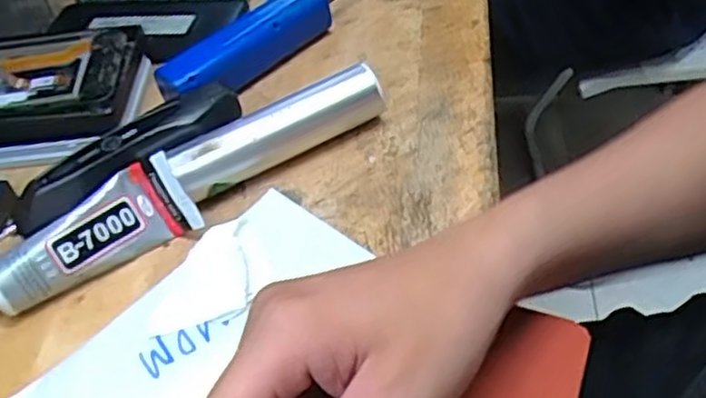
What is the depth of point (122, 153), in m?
0.404
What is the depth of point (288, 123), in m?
0.407
